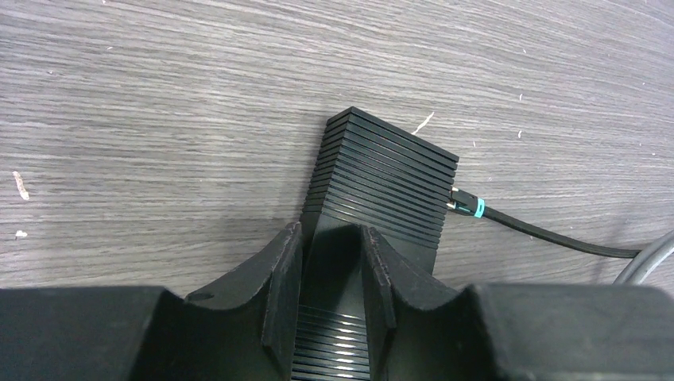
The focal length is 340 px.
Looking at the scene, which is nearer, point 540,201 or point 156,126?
point 156,126

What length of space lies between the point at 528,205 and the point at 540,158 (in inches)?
1.46

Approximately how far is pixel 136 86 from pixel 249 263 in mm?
97

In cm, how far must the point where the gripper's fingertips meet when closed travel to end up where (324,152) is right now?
3.8

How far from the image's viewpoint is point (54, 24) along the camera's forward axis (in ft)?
0.43

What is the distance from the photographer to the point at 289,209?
0.17m

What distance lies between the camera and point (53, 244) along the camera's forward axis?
5.02 inches

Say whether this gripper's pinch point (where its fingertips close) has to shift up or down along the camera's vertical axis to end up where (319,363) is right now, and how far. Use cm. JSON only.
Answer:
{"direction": "down", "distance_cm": 5.1}

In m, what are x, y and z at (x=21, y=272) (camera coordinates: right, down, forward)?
(-0.115, 0.029, 0.123)

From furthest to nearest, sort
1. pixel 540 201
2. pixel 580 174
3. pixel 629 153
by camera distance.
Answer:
pixel 629 153 → pixel 580 174 → pixel 540 201

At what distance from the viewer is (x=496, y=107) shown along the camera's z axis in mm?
229

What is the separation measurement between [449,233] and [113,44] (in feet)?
0.63

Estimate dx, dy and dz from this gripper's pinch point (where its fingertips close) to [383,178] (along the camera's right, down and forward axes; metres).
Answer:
(0.023, -0.024, 0.005)

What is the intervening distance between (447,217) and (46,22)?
210 millimetres

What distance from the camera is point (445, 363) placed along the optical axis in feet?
0.14

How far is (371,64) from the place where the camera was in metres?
0.19

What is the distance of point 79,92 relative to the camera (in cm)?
13.4

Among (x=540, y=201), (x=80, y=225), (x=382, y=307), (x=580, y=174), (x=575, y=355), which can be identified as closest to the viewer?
(x=575, y=355)

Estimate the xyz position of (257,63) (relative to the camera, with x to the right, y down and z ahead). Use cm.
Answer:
(-3.8, -6.2, 16.4)

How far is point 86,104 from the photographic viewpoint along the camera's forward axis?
13.5cm

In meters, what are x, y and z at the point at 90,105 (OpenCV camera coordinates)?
(-0.098, -0.035, 0.135)

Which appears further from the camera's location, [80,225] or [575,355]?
[80,225]

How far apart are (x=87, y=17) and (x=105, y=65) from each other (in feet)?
0.07

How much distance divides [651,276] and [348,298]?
30.6 cm

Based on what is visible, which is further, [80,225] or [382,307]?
[80,225]

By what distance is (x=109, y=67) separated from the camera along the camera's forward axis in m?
0.14

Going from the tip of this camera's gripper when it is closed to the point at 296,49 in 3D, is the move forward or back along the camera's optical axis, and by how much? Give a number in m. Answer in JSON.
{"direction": "forward", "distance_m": 0.024}
